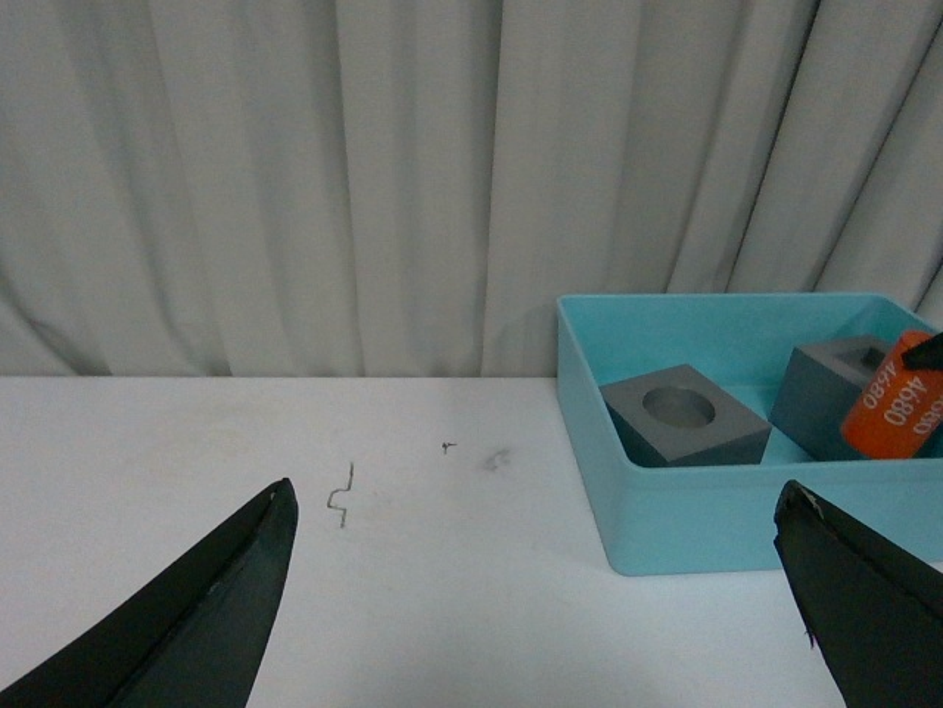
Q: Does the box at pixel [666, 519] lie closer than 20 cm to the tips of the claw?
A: no
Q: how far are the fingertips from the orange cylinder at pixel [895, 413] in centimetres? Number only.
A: 40.7
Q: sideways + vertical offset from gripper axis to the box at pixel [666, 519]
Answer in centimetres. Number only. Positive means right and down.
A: 11.3, 19.7
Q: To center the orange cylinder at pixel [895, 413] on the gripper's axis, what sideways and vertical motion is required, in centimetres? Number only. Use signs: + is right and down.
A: 28.0, 15.9
